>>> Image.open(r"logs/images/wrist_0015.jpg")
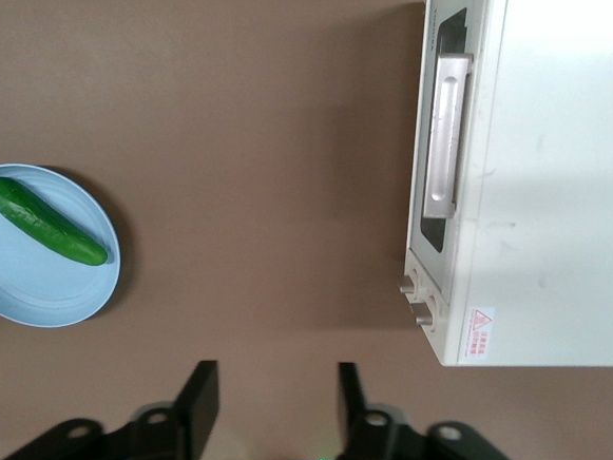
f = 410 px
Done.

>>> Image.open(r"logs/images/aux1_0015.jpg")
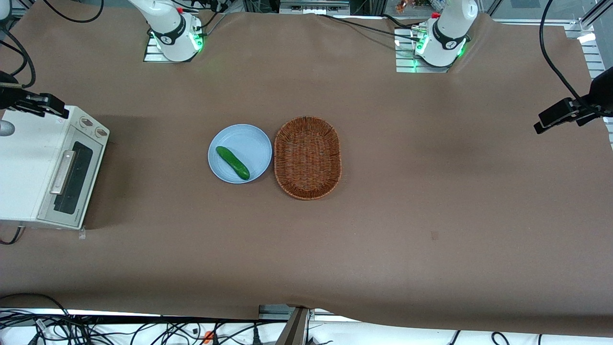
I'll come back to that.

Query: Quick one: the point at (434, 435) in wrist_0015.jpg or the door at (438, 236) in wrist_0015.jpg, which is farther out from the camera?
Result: the door at (438, 236) in wrist_0015.jpg
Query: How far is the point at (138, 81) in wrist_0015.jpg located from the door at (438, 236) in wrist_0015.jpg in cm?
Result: roughly 39.7cm
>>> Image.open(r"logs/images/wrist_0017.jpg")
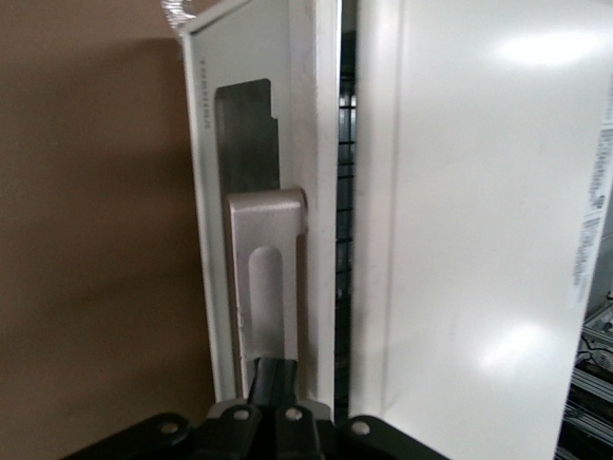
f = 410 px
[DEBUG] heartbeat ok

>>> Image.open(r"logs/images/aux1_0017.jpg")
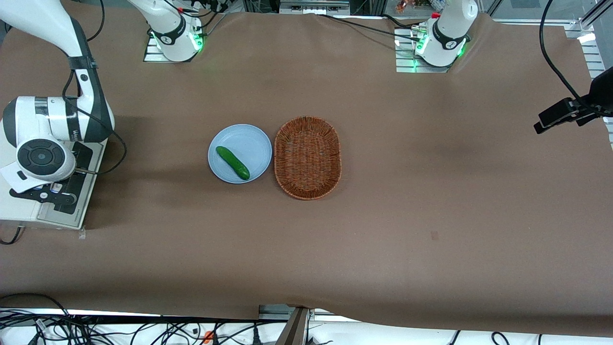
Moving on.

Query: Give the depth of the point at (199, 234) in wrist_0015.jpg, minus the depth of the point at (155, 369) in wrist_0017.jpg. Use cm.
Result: 22.3cm
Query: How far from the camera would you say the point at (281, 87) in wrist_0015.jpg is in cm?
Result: roughly 50.3cm
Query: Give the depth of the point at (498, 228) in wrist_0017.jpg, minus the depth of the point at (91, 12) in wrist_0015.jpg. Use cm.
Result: -29.0cm
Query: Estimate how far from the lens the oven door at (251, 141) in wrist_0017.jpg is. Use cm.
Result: roughly 21.4cm
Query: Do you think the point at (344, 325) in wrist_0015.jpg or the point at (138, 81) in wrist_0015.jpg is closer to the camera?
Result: the point at (138, 81) in wrist_0015.jpg
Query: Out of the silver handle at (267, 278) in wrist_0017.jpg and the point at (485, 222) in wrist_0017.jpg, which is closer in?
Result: the silver handle at (267, 278) in wrist_0017.jpg
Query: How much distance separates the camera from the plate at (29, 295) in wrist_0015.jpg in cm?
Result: roughly 57.1cm
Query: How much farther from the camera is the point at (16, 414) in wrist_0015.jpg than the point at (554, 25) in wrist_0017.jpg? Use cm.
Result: 46.2cm
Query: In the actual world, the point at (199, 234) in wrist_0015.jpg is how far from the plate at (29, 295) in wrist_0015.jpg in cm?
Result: roughly 26.1cm
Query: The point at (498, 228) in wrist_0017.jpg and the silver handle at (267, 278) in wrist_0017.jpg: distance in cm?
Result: roughly 11.2cm
